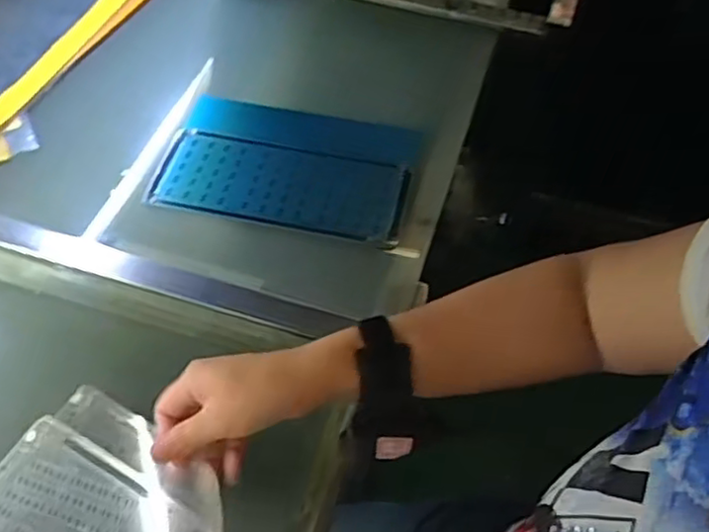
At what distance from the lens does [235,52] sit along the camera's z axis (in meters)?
1.138

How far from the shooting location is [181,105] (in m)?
1.234

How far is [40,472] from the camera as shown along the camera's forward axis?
1.693 feet

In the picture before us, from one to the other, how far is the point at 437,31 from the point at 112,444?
83.9 cm

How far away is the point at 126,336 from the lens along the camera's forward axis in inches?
23.19

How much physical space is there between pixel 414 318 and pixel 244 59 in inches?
32.38

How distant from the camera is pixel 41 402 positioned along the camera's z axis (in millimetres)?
557

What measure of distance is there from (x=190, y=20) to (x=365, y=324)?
2.506ft

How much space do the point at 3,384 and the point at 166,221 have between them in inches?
8.24

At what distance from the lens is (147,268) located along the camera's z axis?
64.3 centimetres

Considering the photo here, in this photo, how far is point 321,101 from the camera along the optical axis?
1287 millimetres

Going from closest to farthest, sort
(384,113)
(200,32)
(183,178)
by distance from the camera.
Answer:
(183,178) → (200,32) → (384,113)

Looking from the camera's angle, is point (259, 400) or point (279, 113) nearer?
point (259, 400)

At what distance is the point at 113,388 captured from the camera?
1.834 feet

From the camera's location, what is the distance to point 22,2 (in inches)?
42.32

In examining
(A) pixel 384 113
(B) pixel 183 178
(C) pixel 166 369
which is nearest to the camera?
(C) pixel 166 369

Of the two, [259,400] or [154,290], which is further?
[154,290]

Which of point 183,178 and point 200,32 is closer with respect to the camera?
point 183,178

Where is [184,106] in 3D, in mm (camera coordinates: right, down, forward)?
(-310, -291, 1232)

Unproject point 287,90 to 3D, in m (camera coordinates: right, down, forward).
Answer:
(-0.124, -0.324, 1.249)

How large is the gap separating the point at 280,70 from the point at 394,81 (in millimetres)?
210

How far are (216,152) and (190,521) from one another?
0.401 meters

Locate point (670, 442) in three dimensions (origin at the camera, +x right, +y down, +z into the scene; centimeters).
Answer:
(13.0, 7.2, 27.7)
